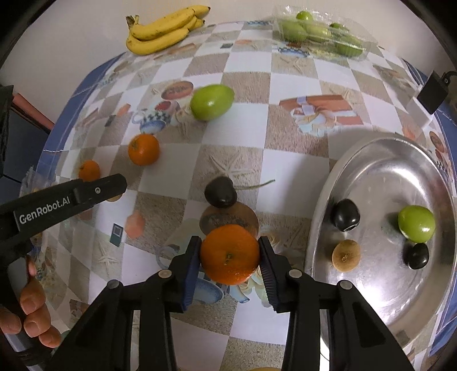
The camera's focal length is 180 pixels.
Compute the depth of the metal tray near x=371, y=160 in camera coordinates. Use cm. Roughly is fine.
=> Roughly 12 centimetres from the viewpoint.
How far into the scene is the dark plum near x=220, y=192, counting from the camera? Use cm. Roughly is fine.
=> 14 centimetres or so.
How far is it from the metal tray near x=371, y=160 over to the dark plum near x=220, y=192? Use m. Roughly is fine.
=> The distance is about 0.15 metres.
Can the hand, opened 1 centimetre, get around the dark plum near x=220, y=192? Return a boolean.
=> false
